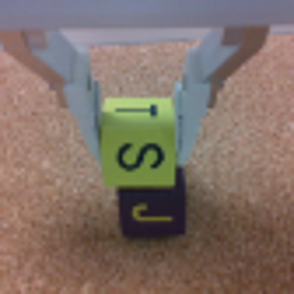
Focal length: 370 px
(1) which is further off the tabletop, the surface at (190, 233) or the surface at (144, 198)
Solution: surface at (144, 198)
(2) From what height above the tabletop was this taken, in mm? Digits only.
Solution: 186
